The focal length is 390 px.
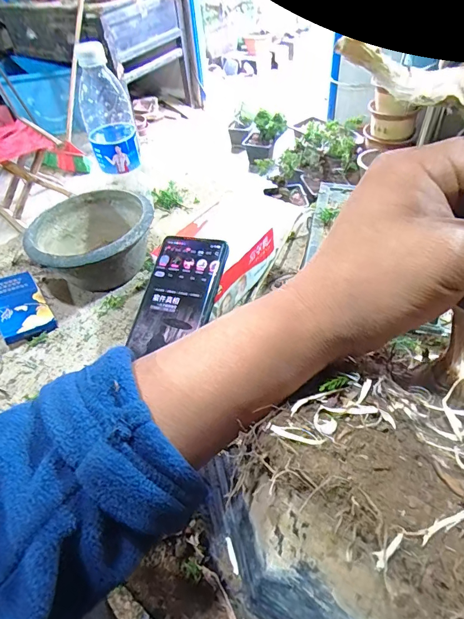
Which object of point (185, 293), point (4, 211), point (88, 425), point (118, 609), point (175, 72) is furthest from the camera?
point (175, 72)

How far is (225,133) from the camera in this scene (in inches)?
87.17

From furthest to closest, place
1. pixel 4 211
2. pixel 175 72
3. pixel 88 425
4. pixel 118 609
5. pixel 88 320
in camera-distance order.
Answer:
pixel 175 72, pixel 4 211, pixel 118 609, pixel 88 320, pixel 88 425

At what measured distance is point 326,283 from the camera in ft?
0.57

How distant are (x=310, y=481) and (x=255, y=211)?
38.4cm

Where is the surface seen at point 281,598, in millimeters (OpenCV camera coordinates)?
(21, 123, 165)

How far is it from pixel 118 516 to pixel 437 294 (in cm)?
16.1

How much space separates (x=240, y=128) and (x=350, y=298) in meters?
1.90

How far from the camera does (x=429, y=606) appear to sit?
0.12 metres

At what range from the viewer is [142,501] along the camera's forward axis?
16.6 centimetres

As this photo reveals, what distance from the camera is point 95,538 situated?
0.16 metres

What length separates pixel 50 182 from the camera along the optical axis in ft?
5.26

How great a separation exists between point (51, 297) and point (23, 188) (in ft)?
4.12

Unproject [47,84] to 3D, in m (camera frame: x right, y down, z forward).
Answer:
(-0.866, -1.057, 1.817)

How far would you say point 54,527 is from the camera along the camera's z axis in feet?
0.50

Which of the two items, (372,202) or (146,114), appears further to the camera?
(146,114)

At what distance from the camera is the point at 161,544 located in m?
0.29

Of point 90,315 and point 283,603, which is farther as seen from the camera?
point 90,315

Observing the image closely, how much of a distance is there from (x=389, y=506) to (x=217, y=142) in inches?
91.35

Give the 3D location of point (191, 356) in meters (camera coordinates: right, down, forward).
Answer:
(-0.019, 0.022, 0.182)

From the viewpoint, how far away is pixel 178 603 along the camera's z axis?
10.69 inches

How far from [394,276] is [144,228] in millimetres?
349

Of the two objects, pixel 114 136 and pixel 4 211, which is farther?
pixel 4 211
